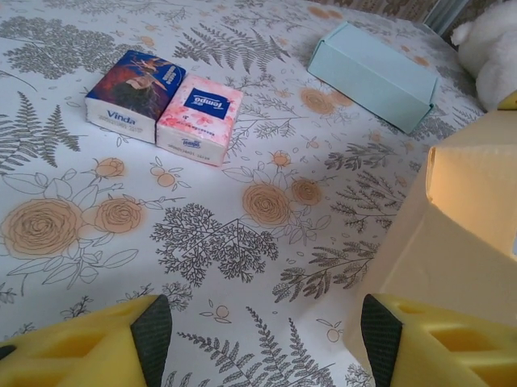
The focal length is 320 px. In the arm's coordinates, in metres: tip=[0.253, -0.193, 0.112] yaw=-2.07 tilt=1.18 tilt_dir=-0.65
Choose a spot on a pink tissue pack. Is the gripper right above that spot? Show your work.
Pink tissue pack: pixel (199, 118)
Going straight down, the gripper lands at: (205, 373)
Offset right in the image: about -0.029 m
Offset up in the image: about 0.163 m
Image right, in the arm's axes = (cos(yaw), sin(yaw)) = (cos(-2.07), sin(-2.07)) = (-0.479, -0.878)
Image up, in the arm's axes = (-sin(yaw), cos(yaw)) = (0.878, -0.479)
Move = offset right * image right + offset up * image up = -0.029 * (-0.479, -0.878) + 0.163 * (0.878, -0.479) = (0.157, -0.053) m
New position = tip + move = (0.253, -0.193) + (0.157, -0.053) = (0.410, -0.246) m
Distance to move = sqrt(0.157^2 + (-0.053)^2) = 0.166 m
Lined up (within 0.02 m)? 0.166 >= 0.02, so no
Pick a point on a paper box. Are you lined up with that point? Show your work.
Paper box: pixel (452, 243)
Going straight down, the gripper lands at: (205, 373)
Offset right in the image: about 0.060 m
Offset up in the image: about 0.021 m
Image right, in the arm's axes = (cos(yaw), sin(yaw)) = (cos(-2.07), sin(-2.07)) = (-0.479, -0.878)
Image up, in the arm's axes = (-sin(yaw), cos(yaw)) = (0.878, -0.479)
Move = offset right * image right + offset up * image up = 0.060 * (-0.479, -0.878) + 0.021 * (0.878, -0.479) = (-0.010, -0.063) m
New position = tip + move = (0.253, -0.193) + (-0.010, -0.063) = (0.243, -0.256) m
Distance to move = sqrt((-0.010)^2 + (-0.063)^2) = 0.064 m
Lined up (within 0.02 m)? 0.064 >= 0.02, so no
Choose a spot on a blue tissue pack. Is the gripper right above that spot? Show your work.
Blue tissue pack: pixel (136, 96)
Going straight down, the gripper lands at: (205, 373)
Offset right in the image: about -0.077 m
Offset up in the image: about 0.170 m
Image right, in the arm's axes = (cos(yaw), sin(yaw)) = (cos(-2.07), sin(-2.07)) = (-0.479, -0.878)
Image up, in the arm's axes = (-sin(yaw), cos(yaw)) = (0.878, -0.479)
Move = offset right * image right + offset up * image up = -0.077 * (-0.479, -0.878) + 0.170 * (0.878, -0.479) = (0.186, -0.014) m
New position = tip + move = (0.253, -0.193) + (0.186, -0.014) = (0.439, -0.207) m
Distance to move = sqrt(0.186^2 + (-0.014)^2) = 0.187 m
Lined up (within 0.02 m)? 0.187 >= 0.02, so no
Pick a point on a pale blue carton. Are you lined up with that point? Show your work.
Pale blue carton: pixel (373, 74)
Going straight down, the gripper lands at: (205, 373)
Offset right in the image: about 0.152 m
Offset up in the image: about 0.304 m
Image right, in the arm's axes = (cos(yaw), sin(yaw)) = (cos(-2.07), sin(-2.07)) = (-0.479, -0.878)
Image up, in the arm's axes = (-sin(yaw), cos(yaw)) = (0.878, -0.479)
Move = offset right * image right + offset up * image up = 0.152 * (-0.479, -0.878) + 0.304 * (0.878, -0.479) = (0.194, -0.279) m
New position = tip + move = (0.253, -0.193) + (0.194, -0.279) = (0.447, -0.472) m
Distance to move = sqrt(0.194^2 + (-0.279)^2) = 0.340 m
Lined up (within 0.02 m)? 0.340 >= 0.02, so no
